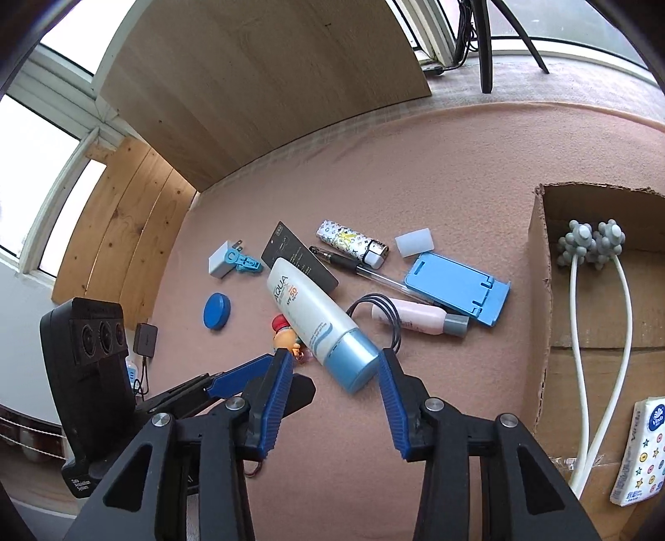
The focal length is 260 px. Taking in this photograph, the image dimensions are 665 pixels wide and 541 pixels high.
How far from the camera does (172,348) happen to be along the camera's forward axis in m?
0.377

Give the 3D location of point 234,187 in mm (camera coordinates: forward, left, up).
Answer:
(440, 192, 194)

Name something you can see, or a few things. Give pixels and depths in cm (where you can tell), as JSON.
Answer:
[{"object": "white AQUA sunscreen tube", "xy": [312, 308], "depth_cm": 20.2}, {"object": "open cardboard box", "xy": [540, 291], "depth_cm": 10.6}, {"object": "tissue pack", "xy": [640, 450]}, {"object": "grey massager", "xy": [590, 246]}]

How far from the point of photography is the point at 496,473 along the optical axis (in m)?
0.045

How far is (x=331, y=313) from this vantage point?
0.636 ft

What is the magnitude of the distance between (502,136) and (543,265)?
0.184m

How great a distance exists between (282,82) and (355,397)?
16.36 inches

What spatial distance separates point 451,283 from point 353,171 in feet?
0.591

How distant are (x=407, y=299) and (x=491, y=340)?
0.074 m

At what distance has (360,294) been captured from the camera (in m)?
0.222

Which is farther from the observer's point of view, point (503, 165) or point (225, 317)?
point (225, 317)

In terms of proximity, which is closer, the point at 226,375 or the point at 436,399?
the point at 436,399

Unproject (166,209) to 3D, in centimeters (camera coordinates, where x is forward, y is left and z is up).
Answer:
(51.2, 41.2, 19.4)

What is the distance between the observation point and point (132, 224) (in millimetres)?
449

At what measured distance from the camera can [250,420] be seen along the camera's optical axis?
70 millimetres

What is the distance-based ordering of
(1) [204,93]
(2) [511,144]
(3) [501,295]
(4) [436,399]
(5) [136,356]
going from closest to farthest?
(4) [436,399], (3) [501,295], (2) [511,144], (1) [204,93], (5) [136,356]

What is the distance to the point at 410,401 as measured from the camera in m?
0.074

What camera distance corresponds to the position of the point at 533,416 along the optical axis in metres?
0.082
